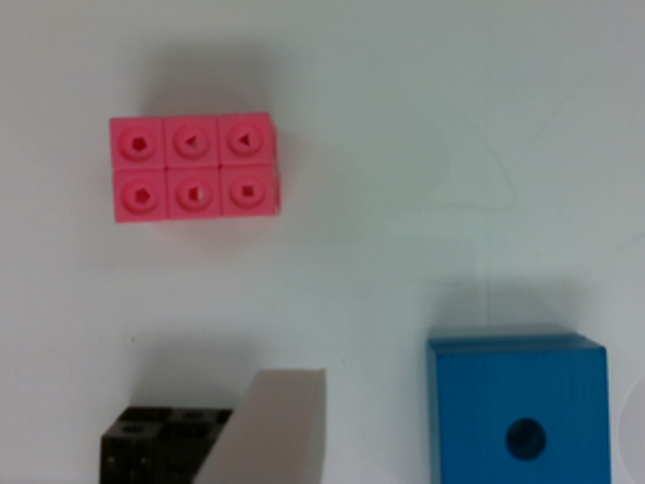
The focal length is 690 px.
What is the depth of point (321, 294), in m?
0.30
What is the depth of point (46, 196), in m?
0.30
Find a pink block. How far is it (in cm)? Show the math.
Pixel: (137, 139)
Edges: (112, 144), (162, 144)
Apparent size = 162 - 112 = 50 px
Actual size ≈ 1.8 cm
Distance = focal length × actual size / apparent size = 690 × 1.8 / 50 = 24.8 cm
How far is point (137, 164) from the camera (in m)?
0.26
